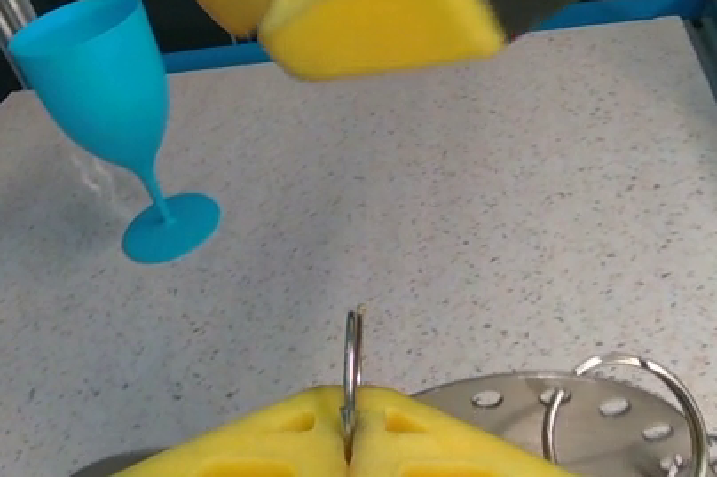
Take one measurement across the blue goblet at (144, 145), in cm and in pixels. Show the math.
Physical size: about 18.1 cm
Opposite edges: (64, 7), (200, 242)
Size in the image = sqrt((200 - 64)^2 + (242 - 7)^2) = 272 px
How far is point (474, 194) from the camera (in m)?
0.461
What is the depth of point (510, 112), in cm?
52.8
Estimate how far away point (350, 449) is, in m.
0.074
